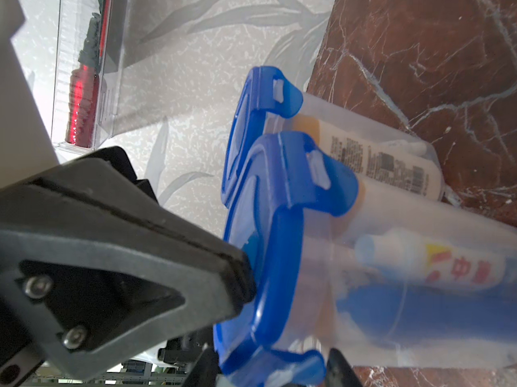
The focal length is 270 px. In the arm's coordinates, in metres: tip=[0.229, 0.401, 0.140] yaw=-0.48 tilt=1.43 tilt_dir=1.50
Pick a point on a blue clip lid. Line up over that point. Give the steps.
Blue clip lid: pixel (291, 179)
Going straight down, the gripper lands at: (269, 358)
Offset right in the image ~ 0.043 m
Offset up in the image ~ 0.038 m
Image right, in the arm's axes = (cos(yaw), sin(yaw)) = (cos(-0.48), sin(-0.48)) = (0.887, -0.462)
Image up, in the arm's axes = (-sin(yaw), cos(yaw)) = (0.462, 0.887)
Move = offset right * image right + offset up * image up = 0.043 * (0.887, -0.462) + 0.038 * (0.462, 0.887) = (0.056, 0.014) m
Goal = tip + move = (0.229, 0.401) + (0.056, 0.014) = (0.285, 0.415) m
Length of the move = sqrt(0.056**2 + 0.014**2) = 0.058 m
Lined up before moving (within 0.02 m)? 0.058 >= 0.02, so no
